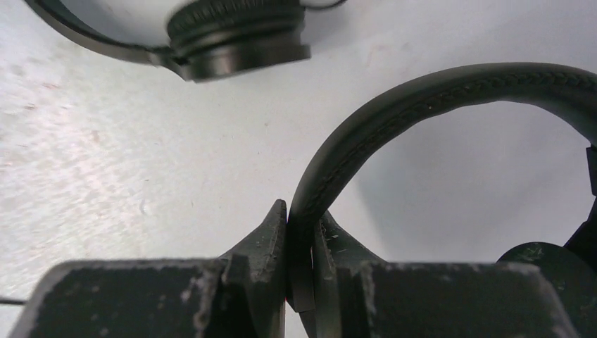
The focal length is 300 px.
Between the surface at x=403, y=208 and the surface at x=400, y=98, which is further from where the shot was taken? -> the surface at x=403, y=208
Between the surface at x=410, y=315 and the surface at x=431, y=41, which is further from where the shot was taken? -> the surface at x=431, y=41
Between the surface at x=388, y=82 and the surface at x=155, y=36, which is further from where the shot was taken? -> the surface at x=388, y=82
Roughly how far is the surface at x=155, y=36 from the surface at x=291, y=72 in the actual scene? -> 3 in
From where this photo was taken, how far away is the surface at x=291, y=72? -> 8 in
For the log: distance between the surface at x=388, y=82 and the surface at x=410, y=315? -> 8 in
